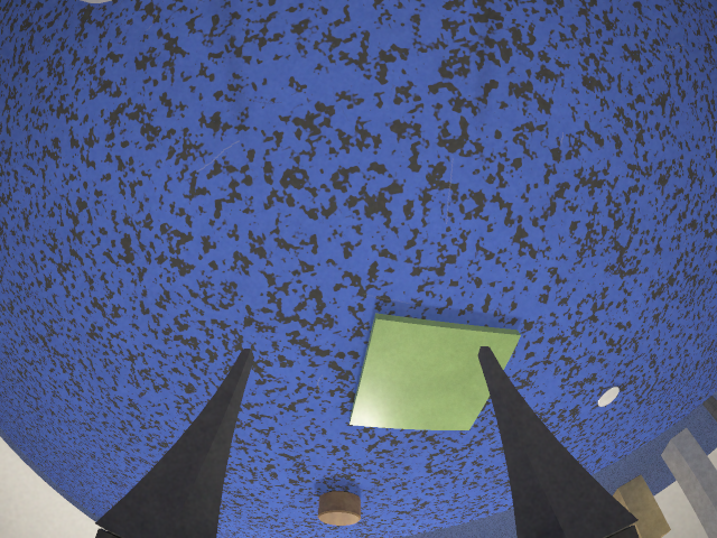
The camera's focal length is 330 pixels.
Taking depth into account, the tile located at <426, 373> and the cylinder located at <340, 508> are 6.3 inches apart.
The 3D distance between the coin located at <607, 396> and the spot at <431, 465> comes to 6.1 inches.
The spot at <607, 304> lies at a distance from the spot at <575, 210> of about 2.9 inches.
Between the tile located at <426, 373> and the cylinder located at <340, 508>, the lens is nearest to the tile.
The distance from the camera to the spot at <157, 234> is 5.6 inches.
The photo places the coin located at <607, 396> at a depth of 7.7 inches.
